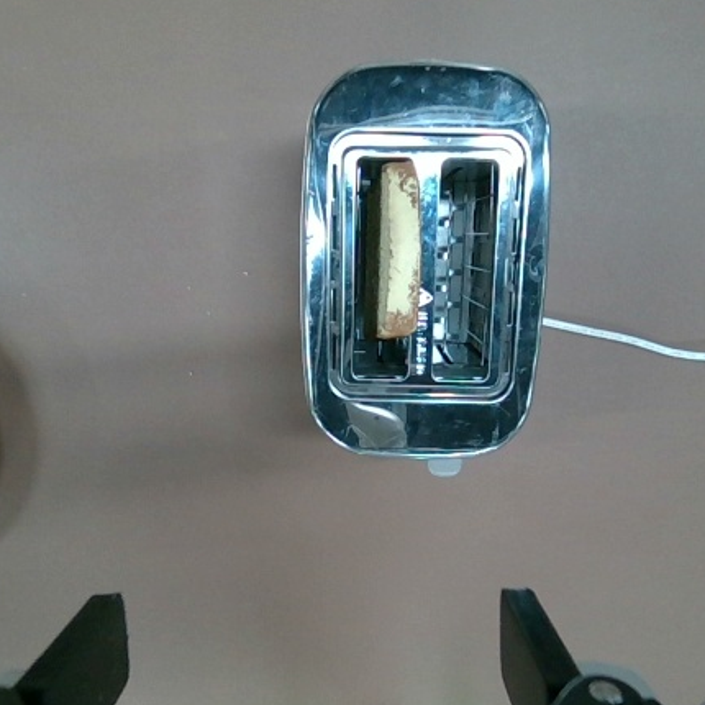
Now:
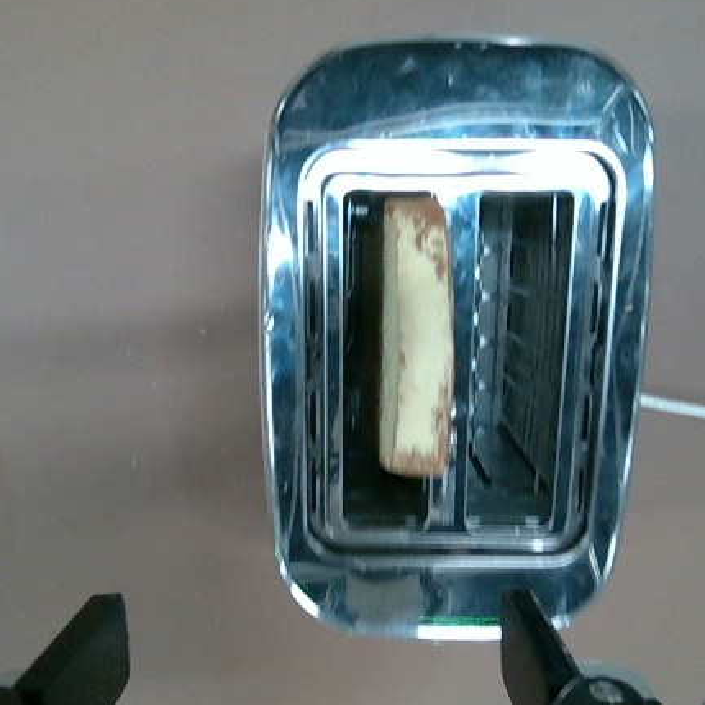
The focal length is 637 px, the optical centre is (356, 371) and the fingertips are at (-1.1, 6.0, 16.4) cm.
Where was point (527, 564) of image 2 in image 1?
[472, 402]
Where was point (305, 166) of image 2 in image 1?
[332, 142]
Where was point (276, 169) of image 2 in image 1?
[313, 144]
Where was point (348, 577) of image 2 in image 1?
[355, 411]
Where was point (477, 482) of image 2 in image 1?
[444, 363]
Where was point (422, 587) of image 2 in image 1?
[404, 418]
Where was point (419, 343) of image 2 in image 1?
[401, 244]
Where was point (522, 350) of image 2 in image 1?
[480, 279]
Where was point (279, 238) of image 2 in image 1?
[315, 187]
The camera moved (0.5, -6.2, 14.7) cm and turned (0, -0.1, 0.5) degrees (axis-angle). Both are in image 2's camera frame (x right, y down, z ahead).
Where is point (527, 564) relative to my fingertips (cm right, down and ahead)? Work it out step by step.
Match in image 1: (472, 402)
Lens distortion: small
Without the rotation = (472, 402) rotated by (0, 0.1, -0.5) degrees = (473, 401)
Disparity in y = 401 - 564 = -163 px
Pixels from centre = 401 - 371 = 30 px
Depth = (focal length · move down - pixels from centre · move ahead) / disparity = (637 · (-6.2) - 30 · 14.7) / (-163) = (-3949.4 - 441) / (-163) = -4390.4 / (-163) = 26.9 cm
Right of the camera = (x - centre x) · depth / focal length = (527 - 356) · 26.9 / 637 = 7.2 cm
Down from the camera = (y - centre y) · depth / focal length = (564 - 371) · 26.9 / 637 = 8.2 cm
Offset = (right, down, depth) - fingertips = (7.2, 8.2, 26.9) - (-1.1, 6.0, 16.4) = (8.3, 2.2, 10.5) cm
Between the fingers? no
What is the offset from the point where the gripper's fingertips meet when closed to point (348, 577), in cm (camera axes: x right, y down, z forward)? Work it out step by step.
Match in image 1: (355, 411)
Lens distortion: small
Without the rotation = (355, 411) rotated by (0, 0.1, -0.5) degrees = (356, 411)
Disparity in y = 411 - 577 = -166 px
Pixels from centre = 411 - 371 = 40 px
Depth = (focal length · move down - pixels from centre · move ahead) / disparity = (637 · (-6.2) - 40 · 14.7) / (-166) = (-3949.4 - 588) / (-166) = -4537.4 / (-166) = 27.3 cm
Right of the camera = (x - centre x) · depth / focal length = (348 - 356) · 27.3 / 637 = -0.3 cm
Down from the camera = (y - centre y) · depth / focal length = (577 - 371) · 27.3 / 637 = 8.8 cm
Offset = (right, down, depth) - fingertips = (-0.3, 8.8, 27.3) - (-1.1, 6.0, 16.4) = (0.8, 2.8, 10.9) cm
Between the fingers? no
